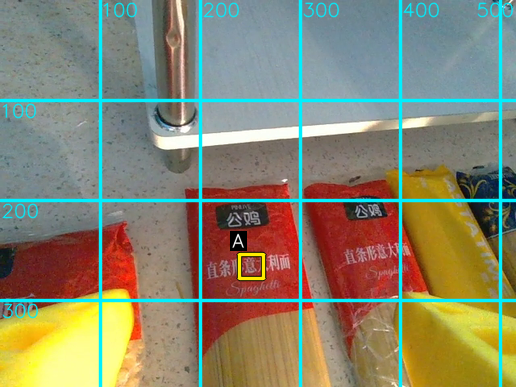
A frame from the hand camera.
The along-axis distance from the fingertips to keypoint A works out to 108 mm.
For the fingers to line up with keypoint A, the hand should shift 8 mm to the left.
